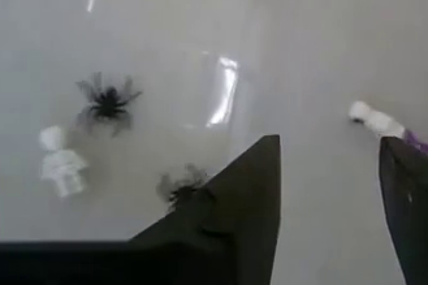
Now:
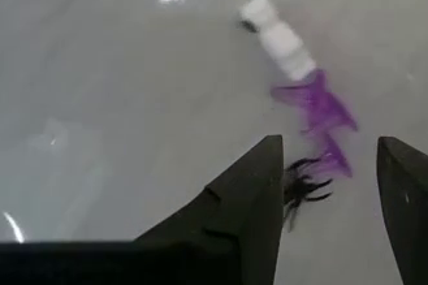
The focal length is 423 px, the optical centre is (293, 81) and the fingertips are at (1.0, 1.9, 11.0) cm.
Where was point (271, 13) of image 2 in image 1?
[368, 109]
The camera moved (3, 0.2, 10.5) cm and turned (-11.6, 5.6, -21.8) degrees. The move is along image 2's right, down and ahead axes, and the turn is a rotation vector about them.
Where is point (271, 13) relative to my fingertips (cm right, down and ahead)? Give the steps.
Match in image 1: (368, 109)
Lens distortion: small
Corrected for the turn = (368, 109) rotated by (11.6, -5.6, 21.8) degrees = (327, 43)
Parallax in x = 327 - 271 = 56 px
Pixels from centre = 327 - 293 = 34 px
Depth = (focal length × move right - pixels from centre × move ahead) / parallax = (423 × 3 - 34 × 10.5) / 56 = (1269 - 357) / 56 = 912 / 56 = 16.3 cm
Right of the camera = (x - centre x) × depth / focal length = (271 - 293) × 16.3 / 423 = -0.8 cm
Down from the camera = (y - centre y) × depth / focal length = (13 - 81) × 16.3 / 423 = -2.6 cm
From the fingertips = (right, down, depth) - fingertips = (-0.8, -2.6, 16.3) - (1.0, 1.9, 11.0) = (-1.8, -4.5, 5.3) cm
Between the fingers? no
